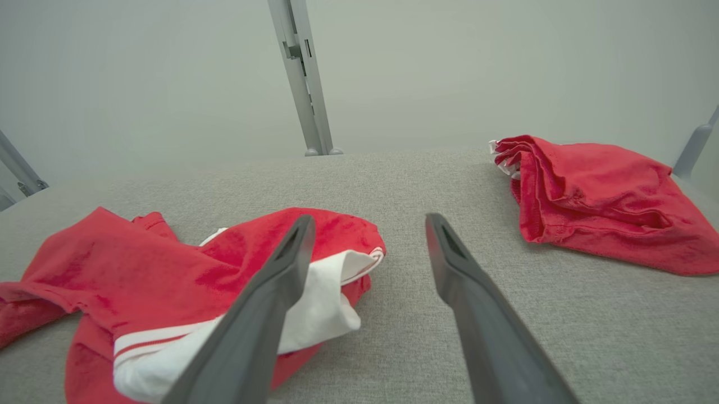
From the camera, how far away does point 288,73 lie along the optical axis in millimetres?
662

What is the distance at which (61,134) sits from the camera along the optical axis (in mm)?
812

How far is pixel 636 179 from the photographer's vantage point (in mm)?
229

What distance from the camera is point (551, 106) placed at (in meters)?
0.631

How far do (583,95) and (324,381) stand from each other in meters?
0.772

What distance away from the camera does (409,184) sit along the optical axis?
1.096ft

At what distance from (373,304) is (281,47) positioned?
630mm

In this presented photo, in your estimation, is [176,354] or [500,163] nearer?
[176,354]

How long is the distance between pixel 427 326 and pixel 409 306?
1.8 cm

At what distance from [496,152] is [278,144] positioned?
603 mm

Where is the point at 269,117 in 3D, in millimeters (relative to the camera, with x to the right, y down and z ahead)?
(-236, -224, 731)

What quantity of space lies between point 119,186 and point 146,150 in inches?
18.89

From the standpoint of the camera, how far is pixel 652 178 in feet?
0.771

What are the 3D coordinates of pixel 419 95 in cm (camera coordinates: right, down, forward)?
(14.0, -25.0, 64.5)

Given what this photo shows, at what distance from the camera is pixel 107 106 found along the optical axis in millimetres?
749

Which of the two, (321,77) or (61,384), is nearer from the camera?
(61,384)

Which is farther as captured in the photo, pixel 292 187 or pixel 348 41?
pixel 348 41

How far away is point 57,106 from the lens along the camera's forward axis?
0.759 metres

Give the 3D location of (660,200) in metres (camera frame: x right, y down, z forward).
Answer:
(0.238, -0.002, 0.210)

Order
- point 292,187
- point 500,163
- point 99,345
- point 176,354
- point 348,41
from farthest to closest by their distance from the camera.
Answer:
point 348,41, point 292,187, point 500,163, point 99,345, point 176,354

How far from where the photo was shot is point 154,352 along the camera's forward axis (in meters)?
0.144

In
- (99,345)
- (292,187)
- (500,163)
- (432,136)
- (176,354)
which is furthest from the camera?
(432,136)

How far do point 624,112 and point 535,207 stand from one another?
2.130ft
